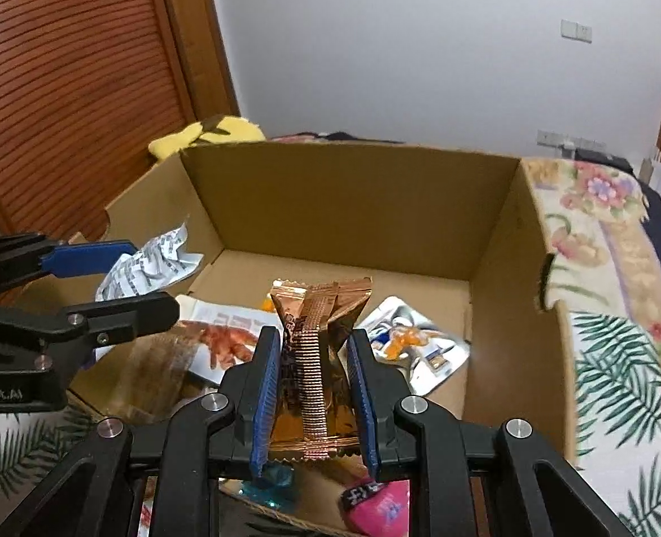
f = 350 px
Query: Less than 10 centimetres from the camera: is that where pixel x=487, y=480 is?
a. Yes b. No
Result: a
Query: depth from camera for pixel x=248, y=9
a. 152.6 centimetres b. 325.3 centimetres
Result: a
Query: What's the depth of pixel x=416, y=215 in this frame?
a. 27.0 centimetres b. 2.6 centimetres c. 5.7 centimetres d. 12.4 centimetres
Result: a
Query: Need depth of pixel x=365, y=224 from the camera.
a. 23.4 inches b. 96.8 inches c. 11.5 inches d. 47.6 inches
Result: c
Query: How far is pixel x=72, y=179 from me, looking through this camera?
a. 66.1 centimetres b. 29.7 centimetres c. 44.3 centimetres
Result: a
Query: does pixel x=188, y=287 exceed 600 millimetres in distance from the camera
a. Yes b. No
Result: b
